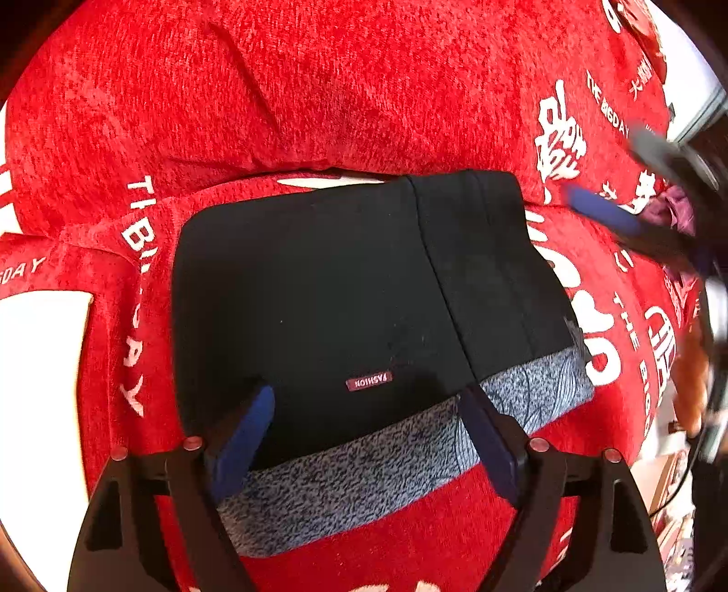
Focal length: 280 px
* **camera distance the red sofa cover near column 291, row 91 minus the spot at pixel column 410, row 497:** 78 mm
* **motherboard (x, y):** Not in the image
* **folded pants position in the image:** column 364, row 291
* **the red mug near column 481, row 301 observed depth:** Red mug not visible
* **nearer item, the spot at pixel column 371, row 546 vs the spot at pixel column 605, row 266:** The spot at pixel column 371, row 546
